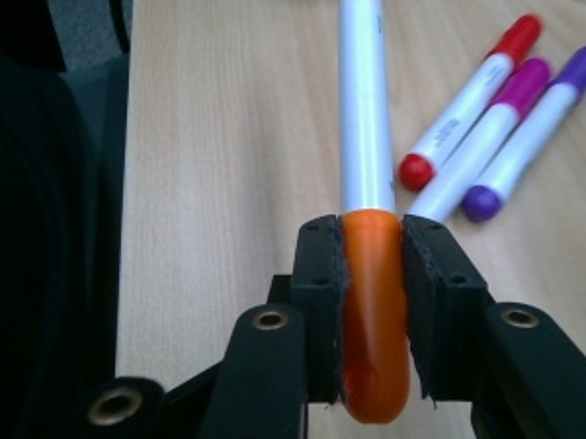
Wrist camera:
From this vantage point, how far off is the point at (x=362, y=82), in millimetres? 134 millimetres.
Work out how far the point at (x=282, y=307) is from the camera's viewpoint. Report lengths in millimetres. 75 millimetres.
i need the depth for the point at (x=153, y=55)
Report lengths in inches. 8.5 inches.
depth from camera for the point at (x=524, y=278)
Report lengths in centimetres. 16.3 centimetres.
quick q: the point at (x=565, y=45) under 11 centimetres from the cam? No.
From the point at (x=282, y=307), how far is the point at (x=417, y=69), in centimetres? 18.4 centimetres.
